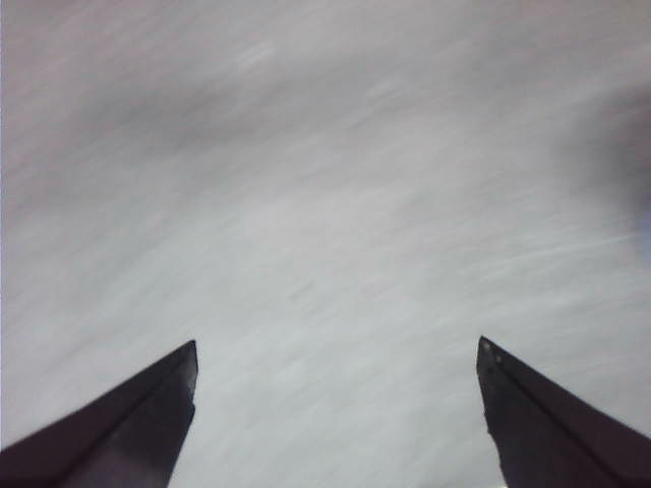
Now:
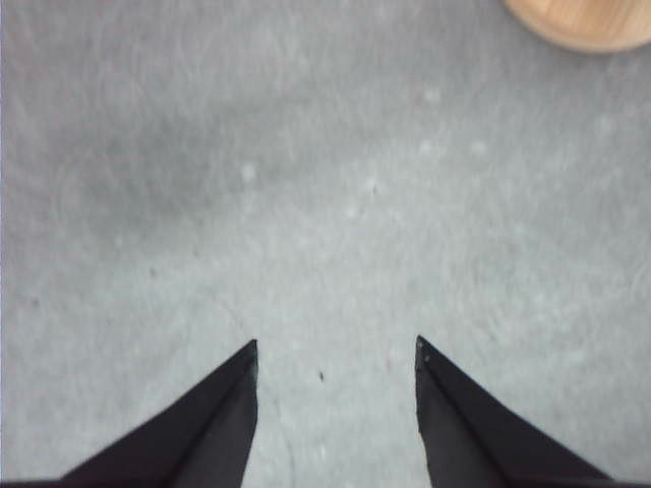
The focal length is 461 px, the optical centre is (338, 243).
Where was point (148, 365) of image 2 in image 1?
[111, 266]
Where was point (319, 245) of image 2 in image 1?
[307, 158]
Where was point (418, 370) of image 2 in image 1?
on the gripper
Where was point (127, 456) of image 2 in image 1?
on the gripper
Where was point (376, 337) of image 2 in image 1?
[357, 261]
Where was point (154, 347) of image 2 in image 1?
[119, 247]
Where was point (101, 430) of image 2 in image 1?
[55, 329]
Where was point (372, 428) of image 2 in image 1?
[343, 354]
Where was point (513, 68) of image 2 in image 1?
out of view
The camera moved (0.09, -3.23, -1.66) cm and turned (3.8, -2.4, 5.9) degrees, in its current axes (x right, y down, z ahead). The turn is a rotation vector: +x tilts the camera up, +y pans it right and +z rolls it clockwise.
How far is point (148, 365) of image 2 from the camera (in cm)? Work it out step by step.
Match in image 1: (111, 266)
Lens distortion: small
Without the rotation = (111, 266) rotated by (-3.8, 2.4, -5.9) degrees = (138, 318)
Shift in y = 318 - 365 = -47 px
Pixels from centre = 318 - 243 = 75 px
Depth = (focal length * move down - pixels from centre * move ahead) / shift = (461 * (-3.23) - 75 * (-1.66)) / (-47) = (-1489.03 - (-124.5)) / (-47) = -1364.53 / (-47) = 29.0 cm
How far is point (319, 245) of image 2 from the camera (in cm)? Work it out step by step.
Match in image 1: (307, 158)
Lens distortion: small
Without the rotation = (307, 158) rotated by (-3.8, 2.4, -5.9) degrees = (320, 192)
Shift in y = 192 - 245 = -53 px
Pixels from centre = 192 - 243 = -51 px
Depth = (focal length * move down - pixels from centre * move ahead) / shift = (461 * (-3.23) - (-51) * (-1.66)) / (-53) = (-1489.03 - 84.66) / (-53) = -1573.69 / (-53) = 29.7 cm
